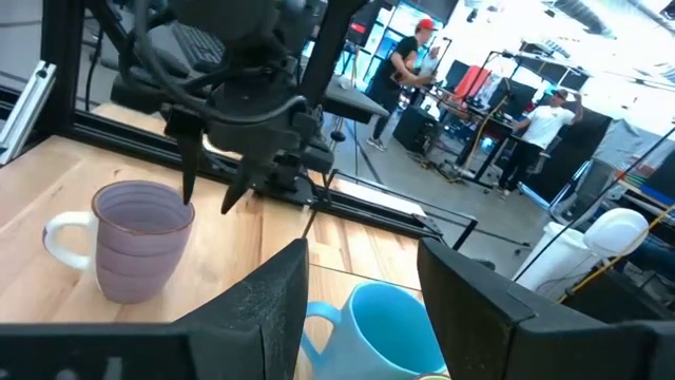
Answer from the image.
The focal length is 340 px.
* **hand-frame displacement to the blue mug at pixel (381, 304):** 3 cm to the right, then 14 cm down, then 15 cm forward
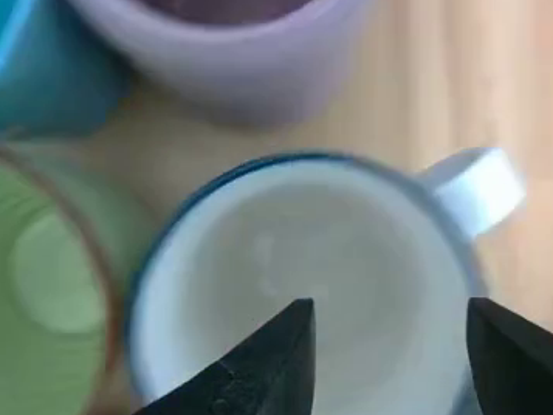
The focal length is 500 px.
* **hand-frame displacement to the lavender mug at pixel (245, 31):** 4 cm to the left, then 6 cm up, then 4 cm forward
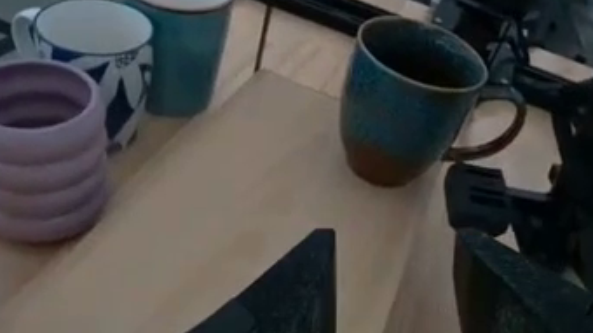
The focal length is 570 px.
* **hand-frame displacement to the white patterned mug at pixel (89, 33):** 20 cm to the left, then 0 cm up, then 32 cm forward
